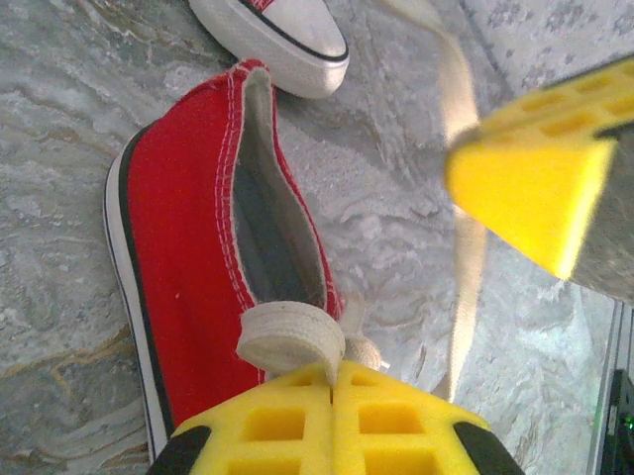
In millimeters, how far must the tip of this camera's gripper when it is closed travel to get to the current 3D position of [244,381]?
33

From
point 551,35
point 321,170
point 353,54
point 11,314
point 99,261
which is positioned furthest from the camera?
point 551,35

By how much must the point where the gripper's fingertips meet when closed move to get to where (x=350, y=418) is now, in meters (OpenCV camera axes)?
(0.004, -0.004, -0.027)

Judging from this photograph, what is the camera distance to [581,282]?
95 mm

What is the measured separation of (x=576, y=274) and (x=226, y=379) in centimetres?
9.9

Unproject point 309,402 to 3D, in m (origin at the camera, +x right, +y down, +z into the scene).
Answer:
(-0.002, 0.030, 0.072)

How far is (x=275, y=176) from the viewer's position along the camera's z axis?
13.9cm

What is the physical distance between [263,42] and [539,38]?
0.576 metres

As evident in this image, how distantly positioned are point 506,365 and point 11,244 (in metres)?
0.332

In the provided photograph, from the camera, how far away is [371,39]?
35.5 centimetres

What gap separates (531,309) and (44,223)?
1.308ft

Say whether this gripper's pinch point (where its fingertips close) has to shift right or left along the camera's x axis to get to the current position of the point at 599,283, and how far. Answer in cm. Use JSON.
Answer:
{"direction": "right", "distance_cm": 6.6}

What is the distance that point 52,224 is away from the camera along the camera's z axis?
0.141 meters

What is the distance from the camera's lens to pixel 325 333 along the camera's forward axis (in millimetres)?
79

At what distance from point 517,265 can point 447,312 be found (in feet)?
0.510

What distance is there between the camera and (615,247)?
86 millimetres

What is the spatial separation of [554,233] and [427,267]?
0.200 meters

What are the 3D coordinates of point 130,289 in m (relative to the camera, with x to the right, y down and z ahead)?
(-0.071, 0.019, 0.143)

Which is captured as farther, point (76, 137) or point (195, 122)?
point (76, 137)

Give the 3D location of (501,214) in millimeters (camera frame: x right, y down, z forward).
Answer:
(46, -6, 99)

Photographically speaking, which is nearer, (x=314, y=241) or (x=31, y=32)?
(x=314, y=241)

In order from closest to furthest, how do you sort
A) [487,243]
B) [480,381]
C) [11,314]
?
1. [11,314]
2. [480,381]
3. [487,243]

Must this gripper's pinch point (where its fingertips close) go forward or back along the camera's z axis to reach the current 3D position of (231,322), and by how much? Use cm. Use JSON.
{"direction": "forward", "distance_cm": 2.4}

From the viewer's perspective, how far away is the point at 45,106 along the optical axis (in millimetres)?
153

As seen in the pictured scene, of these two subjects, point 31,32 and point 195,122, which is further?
point 31,32

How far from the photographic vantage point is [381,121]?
0.316m

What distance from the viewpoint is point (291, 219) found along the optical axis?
137 mm
